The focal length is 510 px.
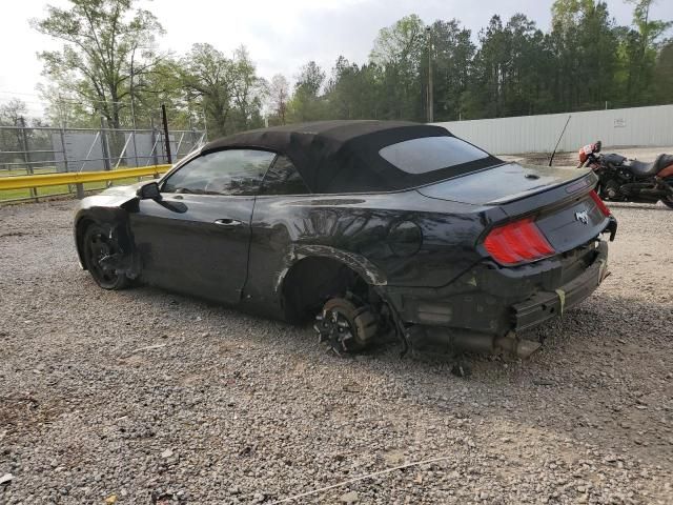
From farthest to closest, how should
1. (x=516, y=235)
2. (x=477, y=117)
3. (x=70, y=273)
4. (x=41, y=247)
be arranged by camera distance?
(x=477, y=117)
(x=41, y=247)
(x=70, y=273)
(x=516, y=235)

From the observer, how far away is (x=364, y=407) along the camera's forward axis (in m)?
2.83

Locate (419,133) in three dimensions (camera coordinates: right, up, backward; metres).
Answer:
(0.62, 0.90, -3.86)

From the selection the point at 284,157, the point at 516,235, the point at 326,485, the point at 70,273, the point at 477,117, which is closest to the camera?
the point at 326,485

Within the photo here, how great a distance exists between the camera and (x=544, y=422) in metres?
2.58

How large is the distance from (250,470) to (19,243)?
24.6ft

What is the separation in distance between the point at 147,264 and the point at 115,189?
112 cm

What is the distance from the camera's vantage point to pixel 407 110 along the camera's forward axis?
69125 mm

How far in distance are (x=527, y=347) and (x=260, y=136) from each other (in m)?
2.39

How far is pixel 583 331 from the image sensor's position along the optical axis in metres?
3.60

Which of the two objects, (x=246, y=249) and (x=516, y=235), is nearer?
(x=516, y=235)

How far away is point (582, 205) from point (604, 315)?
107 centimetres

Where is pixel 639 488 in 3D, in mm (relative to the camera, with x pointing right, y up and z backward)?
(1231, -958, -2070)

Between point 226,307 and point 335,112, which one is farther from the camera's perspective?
point 335,112

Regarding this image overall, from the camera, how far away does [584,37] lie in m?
57.1

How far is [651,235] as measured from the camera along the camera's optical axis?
6.66 metres

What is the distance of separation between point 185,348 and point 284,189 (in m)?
1.37

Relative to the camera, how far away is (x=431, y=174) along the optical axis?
3320 mm

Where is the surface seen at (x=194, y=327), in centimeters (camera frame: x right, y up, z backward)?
(-115, -60, -411)

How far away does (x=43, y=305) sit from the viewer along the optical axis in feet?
15.8

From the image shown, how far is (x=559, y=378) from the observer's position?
3000mm

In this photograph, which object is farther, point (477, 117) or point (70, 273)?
point (477, 117)

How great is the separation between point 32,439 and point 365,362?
75.7 inches
